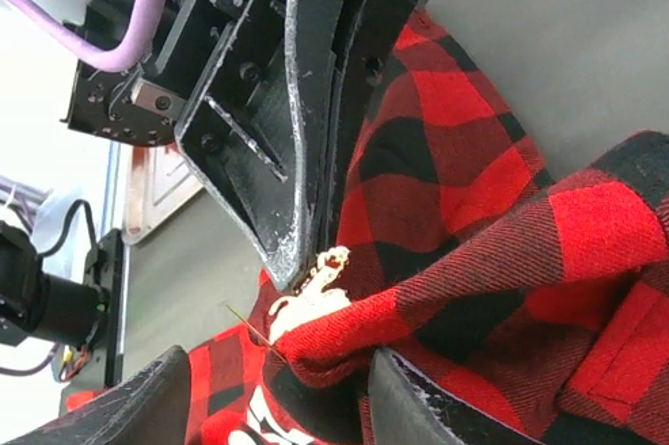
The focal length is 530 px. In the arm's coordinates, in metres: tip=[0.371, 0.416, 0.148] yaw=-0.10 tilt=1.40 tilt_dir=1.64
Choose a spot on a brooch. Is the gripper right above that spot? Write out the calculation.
Brooch: pixel (314, 293)
Going straight down, the gripper lands at: (279, 356)
Error right in the image ≈ 0.010 m
Error up in the image ≈ 0.017 m
Image right, in the arm's axes = (cos(yaw), sin(yaw)) = (cos(-0.10), sin(-0.10)) = (0.995, -0.100)
Image up, in the arm's axes = (-sin(yaw), cos(yaw)) = (0.100, 0.995)
Move = error right × image right + error up × image up = 0.010 × (0.995, -0.100) + 0.017 × (0.100, 0.995) = (0.012, 0.016) m
Target = tip + move = (0.371, 0.416) + (0.012, 0.016) = (0.383, 0.432) m
Length of the move = √(0.012² + 0.016²) = 0.02000 m
Lined up (within 0.02 m)? 0.02000 ≥ 0.02, so no
